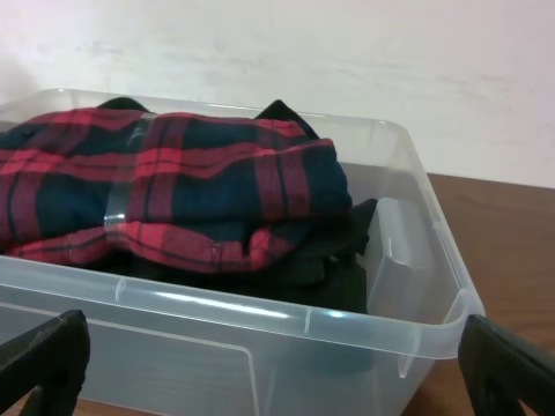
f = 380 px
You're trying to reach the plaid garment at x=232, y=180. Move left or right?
left
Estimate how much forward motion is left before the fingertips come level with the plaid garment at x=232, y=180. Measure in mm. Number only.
135
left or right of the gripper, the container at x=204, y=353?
left
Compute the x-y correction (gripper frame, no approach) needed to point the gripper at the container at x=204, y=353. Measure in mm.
35 to the left / 71 down
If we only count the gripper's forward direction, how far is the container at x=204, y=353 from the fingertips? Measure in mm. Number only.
66
